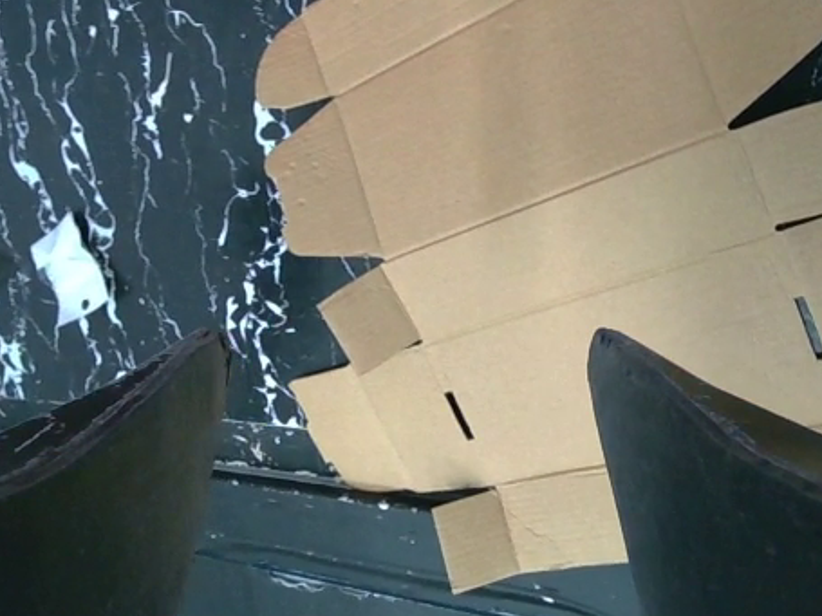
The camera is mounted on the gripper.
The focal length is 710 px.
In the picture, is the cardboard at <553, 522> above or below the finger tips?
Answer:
below
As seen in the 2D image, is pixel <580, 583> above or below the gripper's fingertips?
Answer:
below
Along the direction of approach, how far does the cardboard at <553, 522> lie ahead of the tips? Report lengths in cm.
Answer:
~5.3 centimeters
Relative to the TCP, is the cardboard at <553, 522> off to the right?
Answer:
yes
